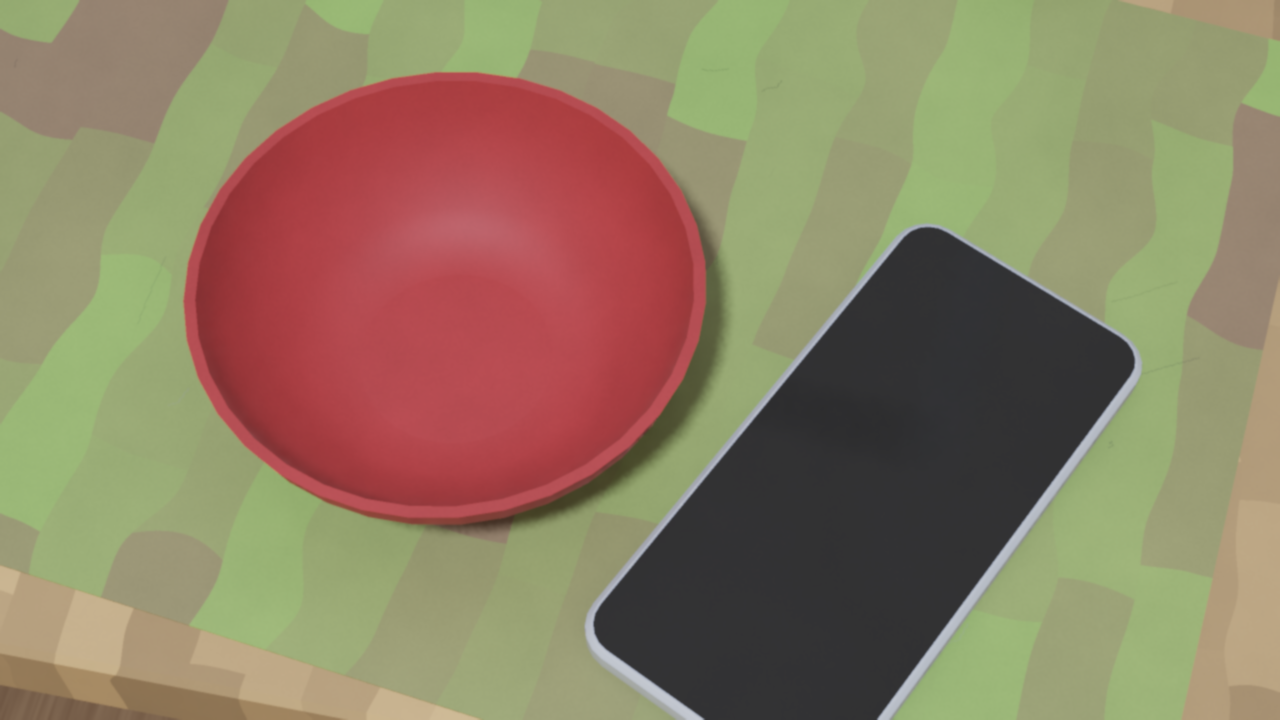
| deeper of the spot at (x=77, y=20) and the phone at pixel (x=867, y=494) | the spot at (x=77, y=20) |
| the bowl at pixel (x=445, y=297) camera distance | 0.598 metres |
| more distant of the spot at (x=709, y=638) / the spot at (x=698, y=106) | the spot at (x=698, y=106) |
| camera depth of the spot at (x=936, y=531) | 0.559 metres |
| the spot at (x=849, y=547) z-depth | 0.557 metres |
| the spot at (x=647, y=614) z distance from camera | 0.548 metres |
